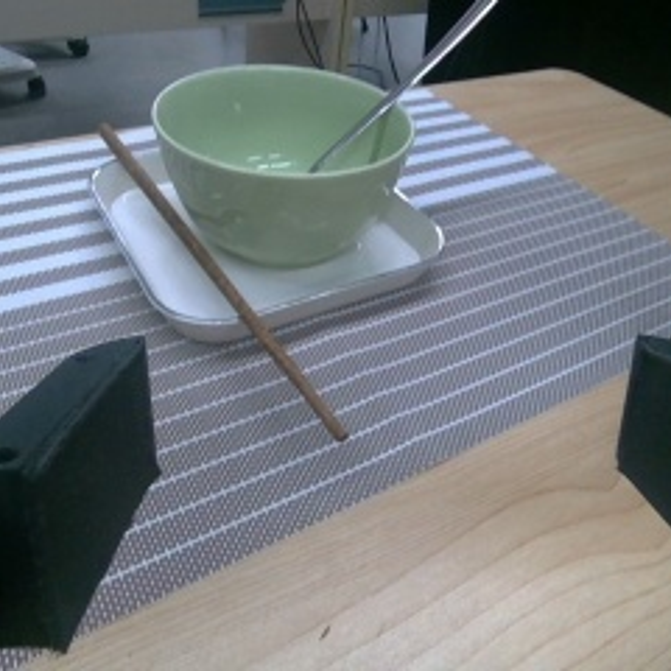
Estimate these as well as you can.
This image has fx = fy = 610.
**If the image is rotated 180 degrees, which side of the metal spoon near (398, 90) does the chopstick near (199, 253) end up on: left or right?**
Right.

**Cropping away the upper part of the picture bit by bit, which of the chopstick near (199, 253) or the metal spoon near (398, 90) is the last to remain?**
The chopstick.

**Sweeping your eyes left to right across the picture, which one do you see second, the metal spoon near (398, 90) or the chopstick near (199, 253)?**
The metal spoon.

